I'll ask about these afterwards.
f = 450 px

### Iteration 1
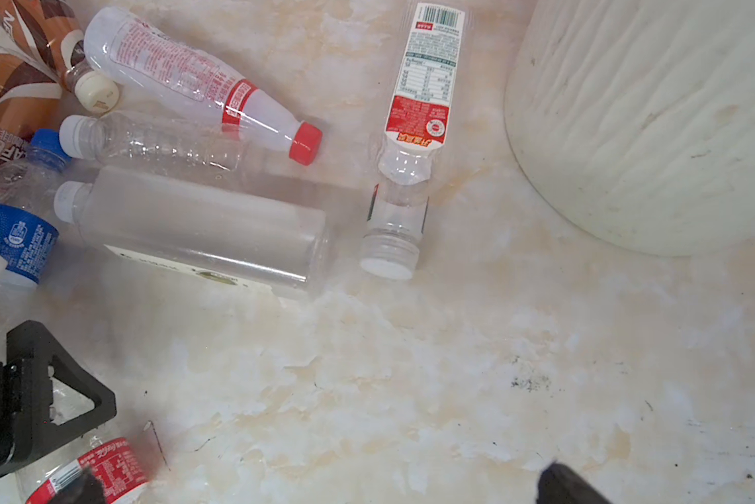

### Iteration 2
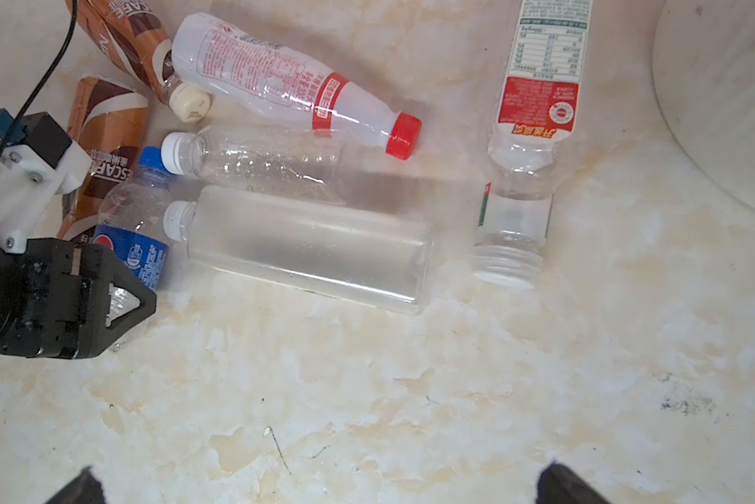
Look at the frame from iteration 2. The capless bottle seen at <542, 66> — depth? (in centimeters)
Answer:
26.8 cm
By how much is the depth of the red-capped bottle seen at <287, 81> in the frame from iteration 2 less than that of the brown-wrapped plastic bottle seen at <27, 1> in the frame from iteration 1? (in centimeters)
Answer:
5.0 cm
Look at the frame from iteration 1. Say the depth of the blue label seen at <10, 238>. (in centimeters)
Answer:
31.2 cm
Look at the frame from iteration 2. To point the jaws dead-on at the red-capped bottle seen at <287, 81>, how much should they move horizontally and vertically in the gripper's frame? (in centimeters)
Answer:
left by 2.0 cm, then up by 3.6 cm
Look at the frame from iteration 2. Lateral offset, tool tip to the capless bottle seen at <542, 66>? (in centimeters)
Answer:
right by 13.8 cm
